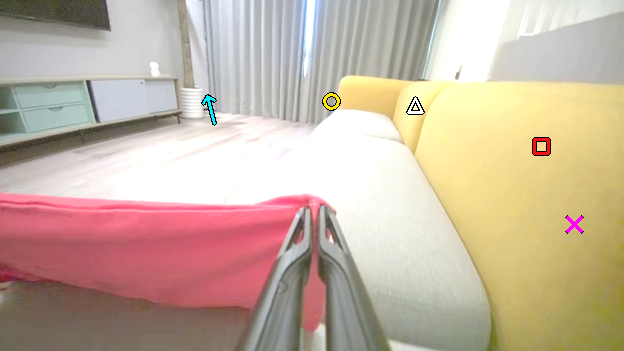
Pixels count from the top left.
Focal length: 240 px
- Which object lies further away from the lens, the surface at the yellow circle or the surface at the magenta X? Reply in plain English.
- The surface at the yellow circle is the farther one.
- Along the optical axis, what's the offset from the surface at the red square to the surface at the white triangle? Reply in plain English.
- Roughly 1.01m.
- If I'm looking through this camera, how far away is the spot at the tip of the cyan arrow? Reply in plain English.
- The depth is 3.53m.
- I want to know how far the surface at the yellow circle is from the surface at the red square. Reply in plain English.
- Best guess: 3.09m.
